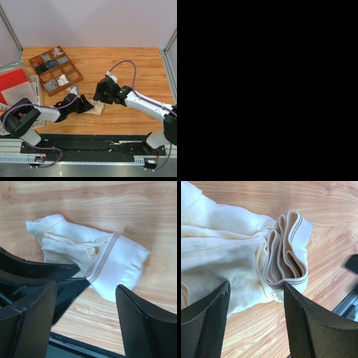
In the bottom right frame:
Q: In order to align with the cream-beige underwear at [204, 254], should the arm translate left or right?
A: left
